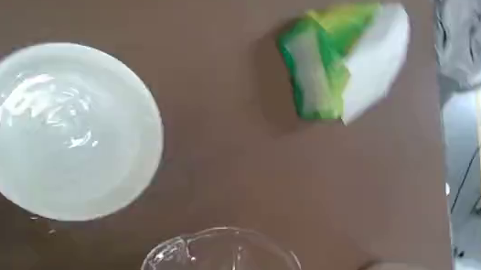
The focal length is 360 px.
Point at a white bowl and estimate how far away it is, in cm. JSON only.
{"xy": [66, 125], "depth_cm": 26.8}
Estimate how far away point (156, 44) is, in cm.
31.1
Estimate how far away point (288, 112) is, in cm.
40.8
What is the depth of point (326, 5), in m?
0.42
